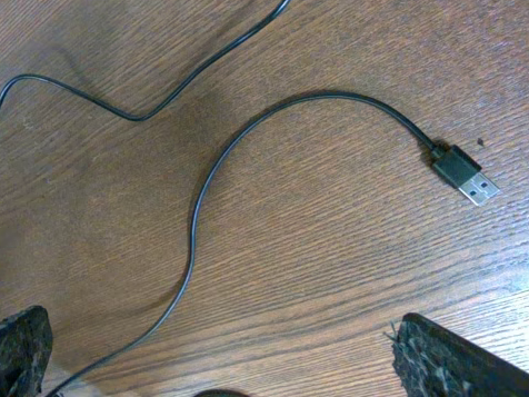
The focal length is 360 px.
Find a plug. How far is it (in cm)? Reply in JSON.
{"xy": [456, 167], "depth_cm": 17.4}
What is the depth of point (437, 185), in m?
0.183
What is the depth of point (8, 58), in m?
0.269
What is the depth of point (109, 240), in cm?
25.5
